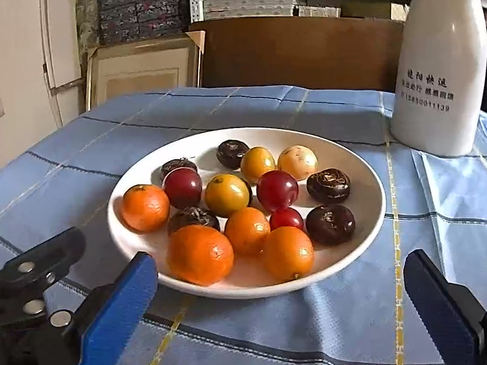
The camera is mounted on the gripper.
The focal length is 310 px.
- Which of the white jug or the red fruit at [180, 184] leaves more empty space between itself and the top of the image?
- The red fruit.
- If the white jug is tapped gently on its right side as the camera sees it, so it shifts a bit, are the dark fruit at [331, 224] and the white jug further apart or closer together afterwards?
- Closer together.
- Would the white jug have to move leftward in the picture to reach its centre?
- Yes.
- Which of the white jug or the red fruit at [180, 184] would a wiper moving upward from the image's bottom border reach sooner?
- The red fruit.
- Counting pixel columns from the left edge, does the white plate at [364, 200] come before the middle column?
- No.
